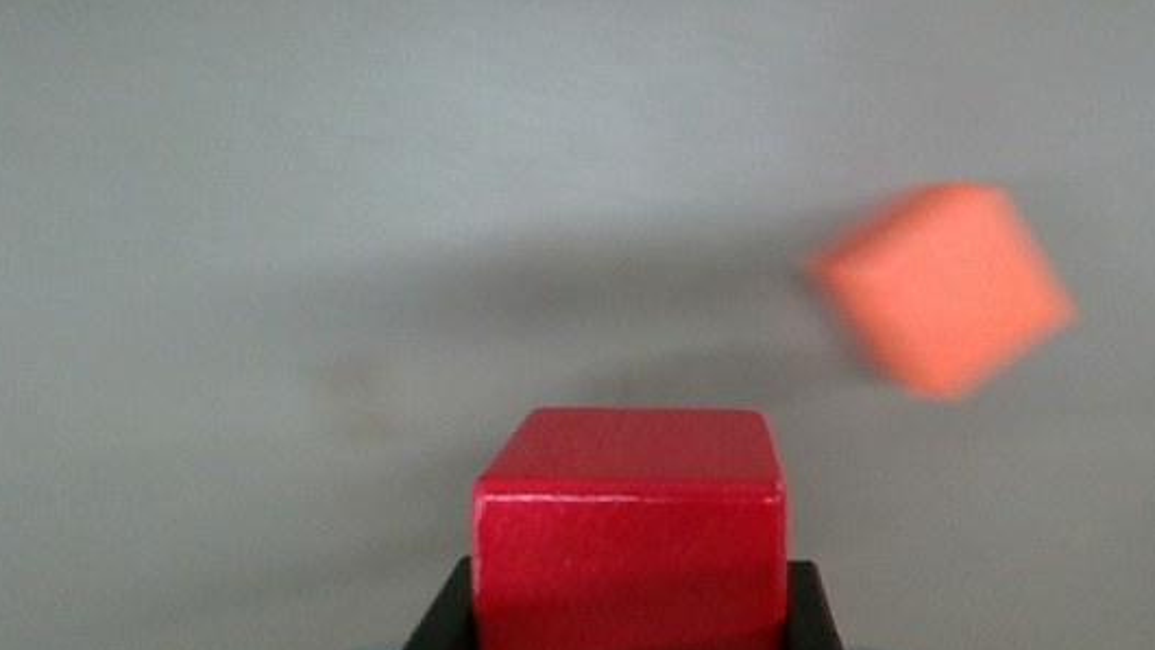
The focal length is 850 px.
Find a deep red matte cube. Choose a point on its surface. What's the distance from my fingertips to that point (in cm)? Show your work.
Where the fingertips would meet: at (635, 603), depth ≈ 16.4 cm
Deep red matte cube: at (630, 600), depth ≈ 13.7 cm
Forward = object depth - fingertip depth = 13.7 - 16.4 = -2.7 cm
Right of the fingertips ≈ 0.1 cm
Down from the fingertips ≈ -1.1 cm
Distance = √(forward² + right² + down²) = √((-2.7)² + 0.1² + (-1.1)²) = 2.9 cm
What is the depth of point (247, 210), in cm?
27.6
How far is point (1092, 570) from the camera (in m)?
0.326
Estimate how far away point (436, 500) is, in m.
0.294
